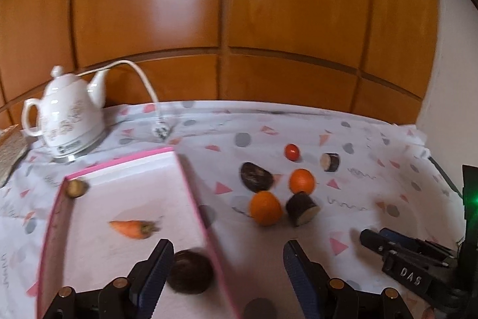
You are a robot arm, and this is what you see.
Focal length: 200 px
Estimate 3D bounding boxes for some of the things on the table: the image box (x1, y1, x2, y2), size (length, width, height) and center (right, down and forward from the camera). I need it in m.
1. orange fruit: [249, 191, 283, 226]; [0.035, 0.028, 0.032]; [0.029, 0.059, 0.221] m

